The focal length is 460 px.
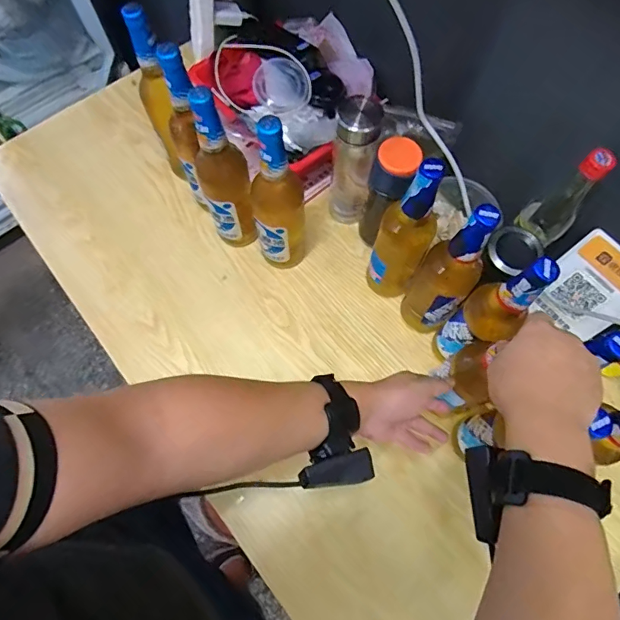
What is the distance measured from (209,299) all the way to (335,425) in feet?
1.193

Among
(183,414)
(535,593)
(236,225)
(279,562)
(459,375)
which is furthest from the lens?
(236,225)

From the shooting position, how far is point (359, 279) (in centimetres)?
74.4

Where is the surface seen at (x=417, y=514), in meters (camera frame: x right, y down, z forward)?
(0.145, 0.277, 0.621)

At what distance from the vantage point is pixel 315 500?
62.1 centimetres

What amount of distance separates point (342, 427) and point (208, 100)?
1.254 feet

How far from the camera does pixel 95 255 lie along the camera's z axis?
77.3cm

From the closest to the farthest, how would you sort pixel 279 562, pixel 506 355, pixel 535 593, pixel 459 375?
pixel 535 593, pixel 506 355, pixel 459 375, pixel 279 562

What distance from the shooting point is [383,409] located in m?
0.463

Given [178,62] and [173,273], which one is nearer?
[178,62]

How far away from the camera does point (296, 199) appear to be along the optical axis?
0.597 meters

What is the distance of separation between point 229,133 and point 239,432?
0.484 metres

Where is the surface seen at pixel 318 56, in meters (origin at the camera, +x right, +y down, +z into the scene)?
(0.013, -0.416, 0.754)

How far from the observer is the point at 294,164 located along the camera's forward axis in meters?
0.722

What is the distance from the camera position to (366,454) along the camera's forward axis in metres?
0.454

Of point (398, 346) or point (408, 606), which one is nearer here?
point (408, 606)

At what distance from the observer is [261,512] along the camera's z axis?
2.007ft

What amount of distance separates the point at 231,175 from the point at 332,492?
17.80 inches

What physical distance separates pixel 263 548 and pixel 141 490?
0.346 meters

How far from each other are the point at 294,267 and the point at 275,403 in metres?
0.388

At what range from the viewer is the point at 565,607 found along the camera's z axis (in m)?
0.249

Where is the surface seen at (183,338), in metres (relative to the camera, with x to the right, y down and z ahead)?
(-0.198, 0.044, 0.721)
